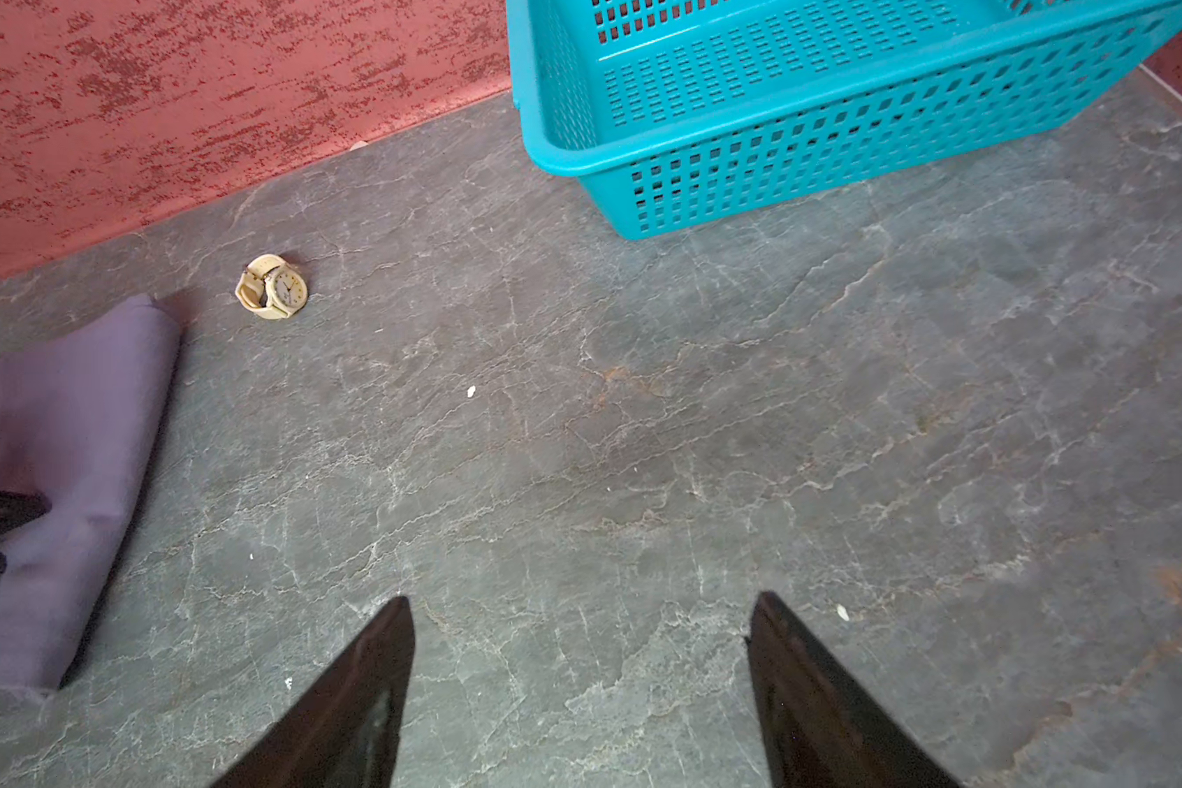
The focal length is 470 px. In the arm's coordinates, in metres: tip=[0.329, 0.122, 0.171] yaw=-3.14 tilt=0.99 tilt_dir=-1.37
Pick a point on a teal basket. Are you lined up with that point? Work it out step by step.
Teal basket: at (856, 161)
Where the gripper would land if lowered vertically: (664, 627)
Gap right in the picture ≈ 0.138 m
Gap up in the picture ≈ 0.226 m
Picture right, in the arm's axes = (cos(yaw), sin(yaw)) = (cos(-3.14), sin(-3.14)) = (-1.000, -0.002)
Picture up, in the arm's axes = (-sin(yaw), cos(yaw)) = (0.002, -1.000)
Move = gap right * picture right + gap up * picture up = 0.138 * (-1.000, -0.002) + 0.226 * (0.002, -1.000) = (-0.138, -0.226) m
Goal = tip + move = (0.329, 0.122) + (-0.138, -0.226) = (0.191, -0.104) m
Length of the move = sqrt((-0.138)^2 + (-0.226)^2) = 0.265 m
Lined up (within 0.02 m)? 0.265 >= 0.02, so no
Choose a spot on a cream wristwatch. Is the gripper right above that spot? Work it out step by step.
Cream wristwatch: at (273, 286)
Where the gripper would land if lowered vertically: (664, 627)
Gap right in the picture ≈ -0.274 m
Gap up in the picture ≈ 0.219 m
Picture right, in the arm's axes = (cos(yaw), sin(yaw)) = (cos(-3.14), sin(-3.14)) = (-1.000, -0.002)
Picture up, in the arm's axes = (-sin(yaw), cos(yaw)) = (0.002, -1.000)
Move = gap right * picture right + gap up * picture up = -0.274 * (-1.000, -0.002) + 0.219 * (0.002, -1.000) = (0.274, -0.218) m
Goal = tip + move = (0.329, 0.122) + (0.274, -0.218) = (0.603, -0.096) m
Length of the move = sqrt(0.274^2 + (-0.218)^2) = 0.350 m
Lined up (within 0.02 m)? 0.350 >= 0.02, so no
